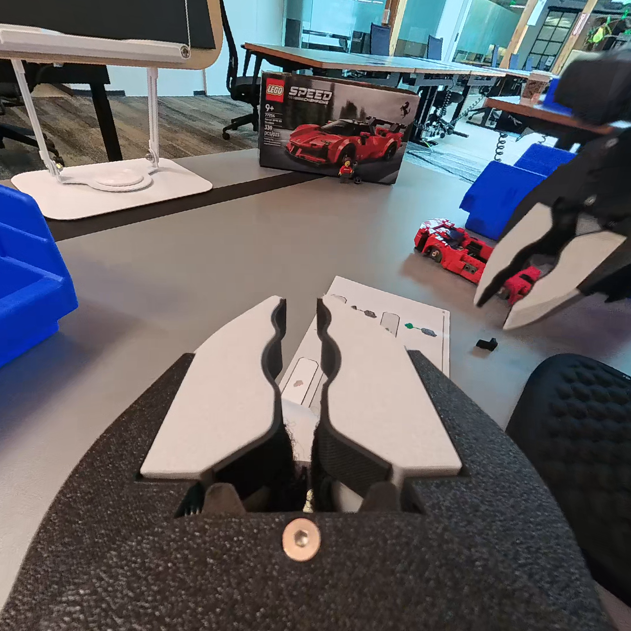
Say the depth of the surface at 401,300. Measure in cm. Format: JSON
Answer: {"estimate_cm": 34.3}
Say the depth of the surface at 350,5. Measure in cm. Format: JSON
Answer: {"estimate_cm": 490.8}
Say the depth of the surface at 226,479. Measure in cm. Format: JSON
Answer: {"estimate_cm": 6.4}
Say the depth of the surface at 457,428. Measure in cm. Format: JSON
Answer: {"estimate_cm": 7.2}
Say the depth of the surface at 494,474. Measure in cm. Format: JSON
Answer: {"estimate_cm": 6.3}
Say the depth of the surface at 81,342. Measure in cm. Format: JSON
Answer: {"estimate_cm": 23.6}
